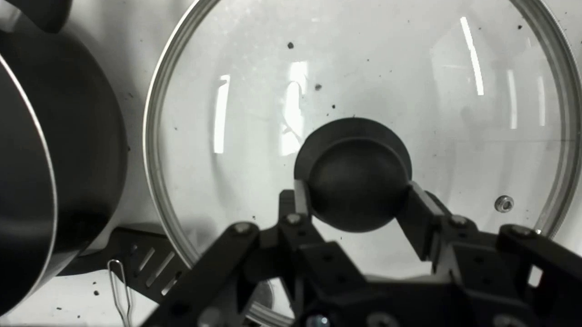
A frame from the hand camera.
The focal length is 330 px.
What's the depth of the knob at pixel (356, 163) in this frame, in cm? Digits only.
15.2
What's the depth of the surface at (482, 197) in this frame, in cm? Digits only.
26.9
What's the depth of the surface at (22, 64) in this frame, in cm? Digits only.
19.1
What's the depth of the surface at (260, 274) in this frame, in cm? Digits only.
11.6
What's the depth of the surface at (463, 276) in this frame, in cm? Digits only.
9.0
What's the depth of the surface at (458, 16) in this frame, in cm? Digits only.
24.3
